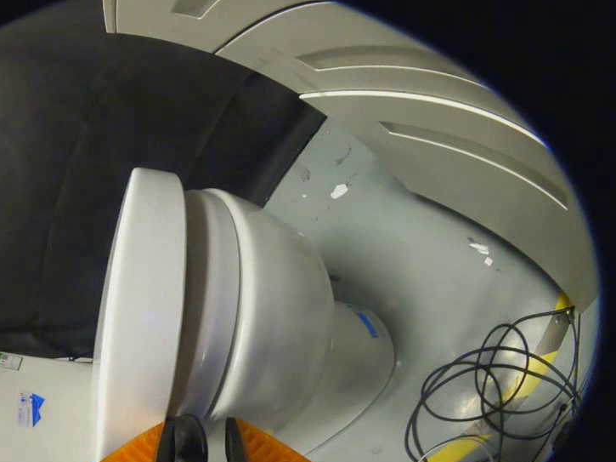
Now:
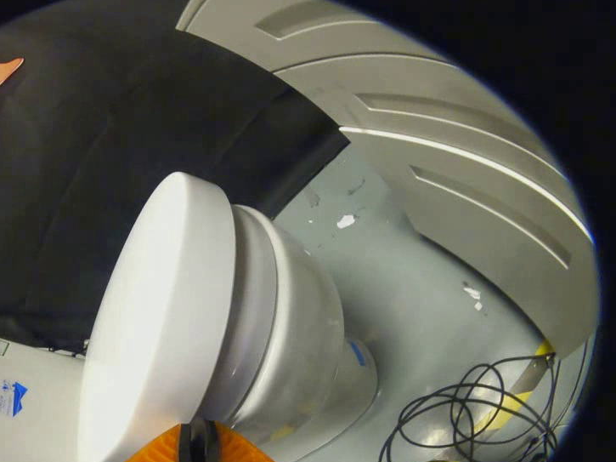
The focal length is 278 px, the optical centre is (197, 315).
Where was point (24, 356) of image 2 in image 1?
[39, 368]
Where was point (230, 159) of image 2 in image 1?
[212, 146]
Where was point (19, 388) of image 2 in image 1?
[36, 399]
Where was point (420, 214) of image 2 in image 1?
[409, 173]
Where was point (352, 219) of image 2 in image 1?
[345, 188]
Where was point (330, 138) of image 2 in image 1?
[309, 113]
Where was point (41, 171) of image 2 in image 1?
[28, 187]
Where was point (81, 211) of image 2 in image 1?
[75, 219]
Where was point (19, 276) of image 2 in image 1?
[28, 290]
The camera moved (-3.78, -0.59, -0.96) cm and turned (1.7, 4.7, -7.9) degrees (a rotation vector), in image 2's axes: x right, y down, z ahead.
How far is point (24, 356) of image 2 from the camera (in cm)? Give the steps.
Same point in image 1: (39, 368)
Lens distortion: too large to triangulate
Depth by eye ≈ 53.9 cm
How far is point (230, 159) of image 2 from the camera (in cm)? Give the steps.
Same point in image 1: (212, 146)
Lens distortion: too large to triangulate
Depth by eye ≈ 79.0 cm
